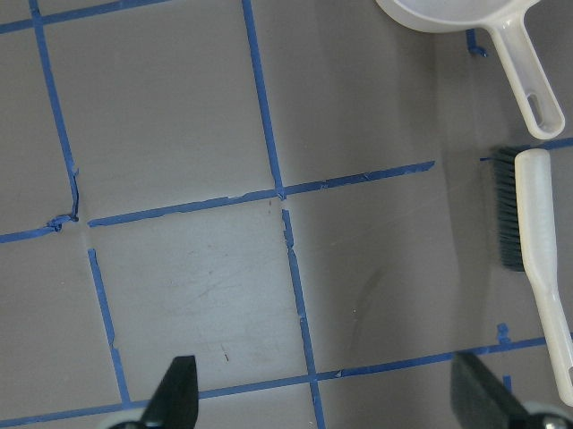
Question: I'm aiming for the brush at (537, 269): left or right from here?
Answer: Right.

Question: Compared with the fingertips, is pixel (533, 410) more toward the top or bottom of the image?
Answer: Bottom.

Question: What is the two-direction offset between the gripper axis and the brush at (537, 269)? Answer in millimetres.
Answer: Right by 264 mm; down by 34 mm.

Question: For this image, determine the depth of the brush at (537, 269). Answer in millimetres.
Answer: ~460 mm.

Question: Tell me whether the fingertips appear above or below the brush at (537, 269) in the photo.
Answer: Below.

